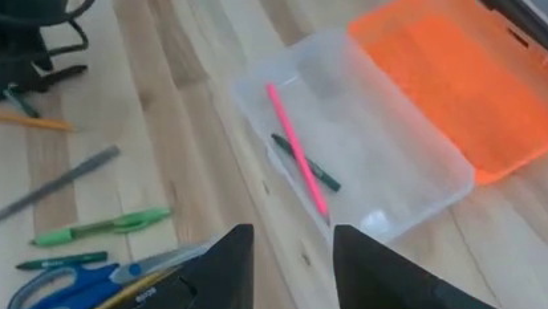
### how far away is pixel column 142, row 21 from the camera in this shot
(in cm)
54.3 centimetres.

### how far away is pixel column 112, row 297 from the camera in this shot
(in cm)
36.2 centimetres.

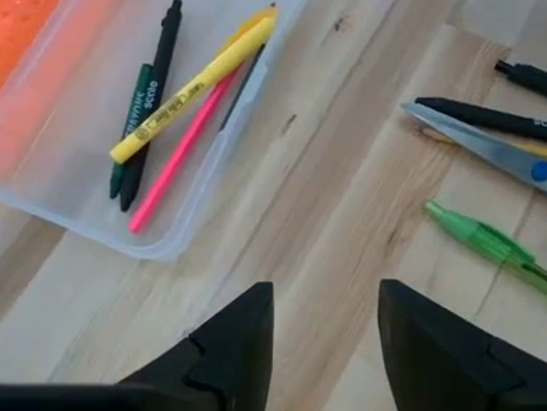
### how far away is pixel column 276, row 328 from the camera in this shot
(in cm)
22.7 centimetres.

### how far away is pixel column 460, row 116 from the camera in this shot
(in cm)
25.0 centimetres.

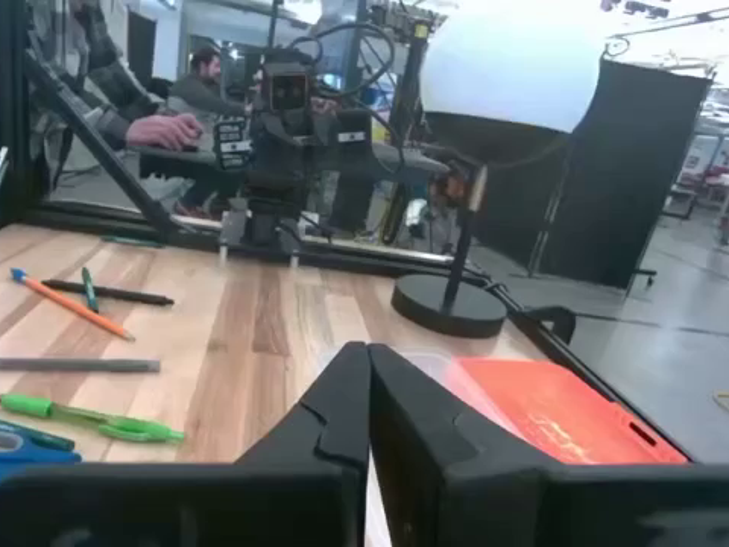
### how far away is pixel column 688, row 386 from the camera in this shot
(in cm)
289.9 centimetres.

### how far away is pixel column 609, row 344 from the camera in this shot
(in cm)
325.8 centimetres.

